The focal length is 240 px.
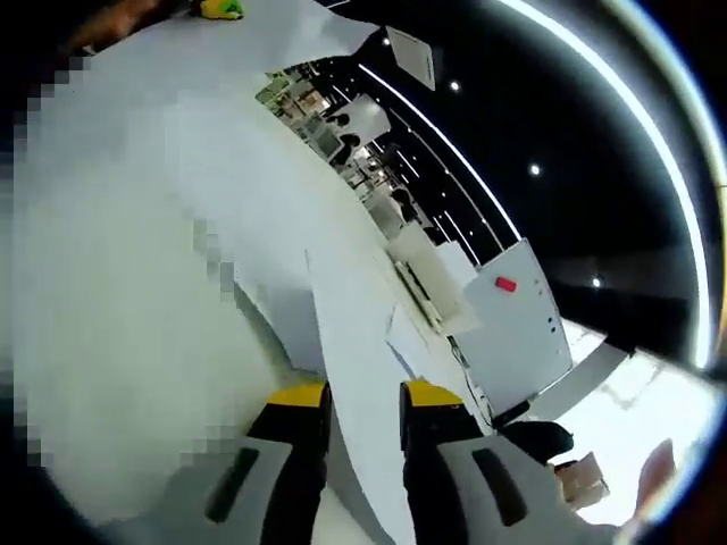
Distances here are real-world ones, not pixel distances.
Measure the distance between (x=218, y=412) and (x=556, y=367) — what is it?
1596 mm

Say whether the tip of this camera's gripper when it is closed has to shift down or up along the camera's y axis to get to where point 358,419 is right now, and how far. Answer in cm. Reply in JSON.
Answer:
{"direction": "down", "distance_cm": 4.1}

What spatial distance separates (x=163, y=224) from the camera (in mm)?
85

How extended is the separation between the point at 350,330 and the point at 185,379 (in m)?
0.162

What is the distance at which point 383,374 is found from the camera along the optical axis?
0.218 meters

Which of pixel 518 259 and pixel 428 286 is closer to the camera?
pixel 428 286

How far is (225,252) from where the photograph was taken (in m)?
0.122

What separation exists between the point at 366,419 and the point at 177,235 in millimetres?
163

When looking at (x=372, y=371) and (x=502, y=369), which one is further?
(x=502, y=369)

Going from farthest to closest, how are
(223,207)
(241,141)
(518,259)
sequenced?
(518,259) > (241,141) > (223,207)

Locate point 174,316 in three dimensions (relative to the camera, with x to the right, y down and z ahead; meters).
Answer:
(-0.075, 0.016, 0.072)

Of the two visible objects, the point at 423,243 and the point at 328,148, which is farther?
the point at 328,148

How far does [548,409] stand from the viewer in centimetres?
172.7

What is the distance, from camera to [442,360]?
22.06 inches

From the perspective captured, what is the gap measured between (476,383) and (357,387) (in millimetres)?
1227

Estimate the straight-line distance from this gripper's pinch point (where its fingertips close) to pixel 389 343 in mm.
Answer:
163

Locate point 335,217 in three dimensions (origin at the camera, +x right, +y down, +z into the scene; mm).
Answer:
(-53, -108, 433)

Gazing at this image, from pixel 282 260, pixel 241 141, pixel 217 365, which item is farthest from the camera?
pixel 241 141

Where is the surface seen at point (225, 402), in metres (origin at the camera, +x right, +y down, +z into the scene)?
(-0.054, 0.049, 0.071)

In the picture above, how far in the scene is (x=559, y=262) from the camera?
2.866 m

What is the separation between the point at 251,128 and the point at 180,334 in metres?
0.349

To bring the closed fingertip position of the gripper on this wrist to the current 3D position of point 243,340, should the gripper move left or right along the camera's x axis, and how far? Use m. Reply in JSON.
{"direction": "left", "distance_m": 0.069}

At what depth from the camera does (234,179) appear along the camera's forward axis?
173 millimetres

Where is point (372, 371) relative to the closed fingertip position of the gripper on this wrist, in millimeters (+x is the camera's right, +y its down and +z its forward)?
(-4, 31, 74)

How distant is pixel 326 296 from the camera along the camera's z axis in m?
0.211

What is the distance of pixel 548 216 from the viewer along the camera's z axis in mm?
2607
